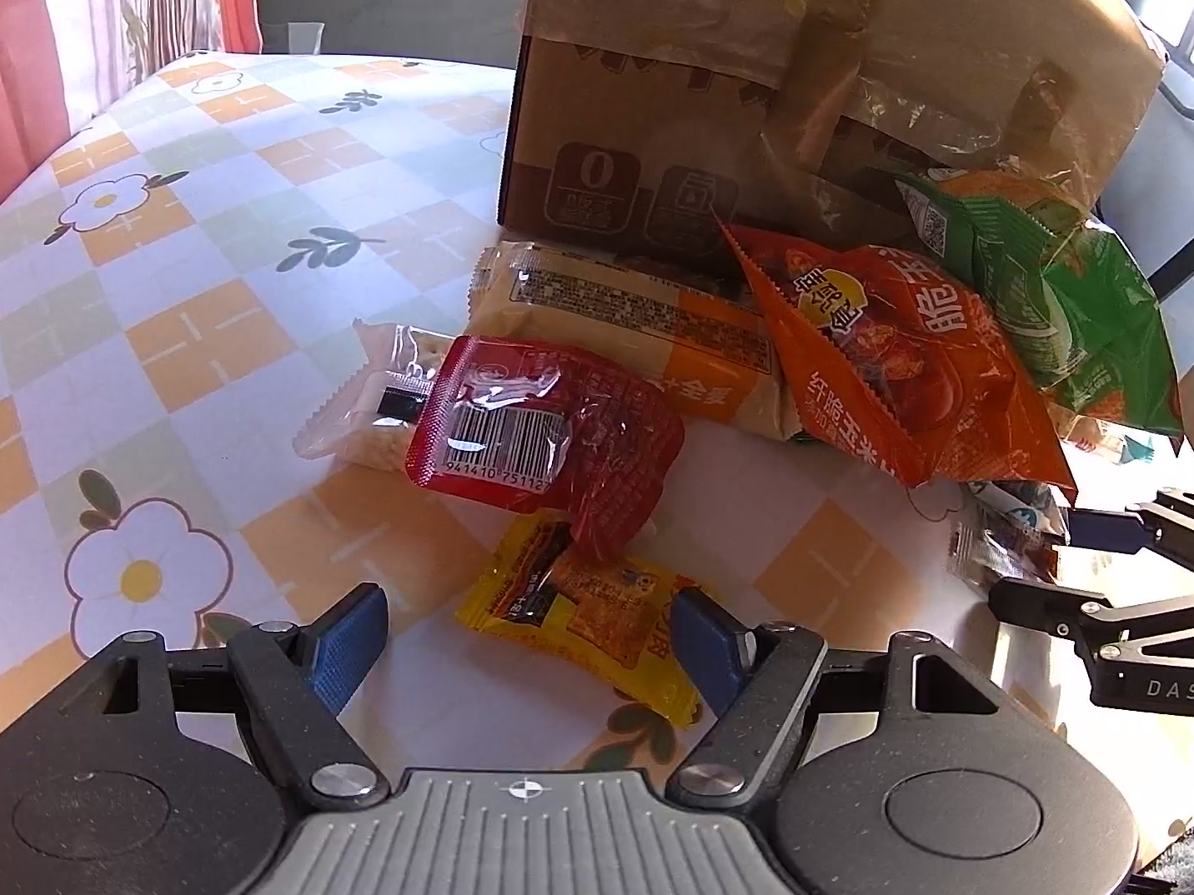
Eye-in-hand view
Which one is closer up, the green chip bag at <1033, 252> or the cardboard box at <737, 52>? the green chip bag
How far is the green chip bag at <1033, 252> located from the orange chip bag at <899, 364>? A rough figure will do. 0.07 m
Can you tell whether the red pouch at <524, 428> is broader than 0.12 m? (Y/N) N
